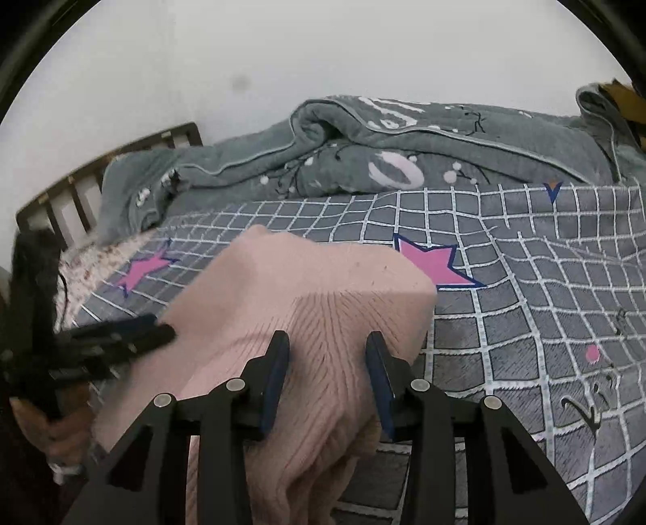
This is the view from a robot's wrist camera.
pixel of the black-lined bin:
not in the image
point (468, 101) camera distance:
20 inches
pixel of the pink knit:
(323, 306)
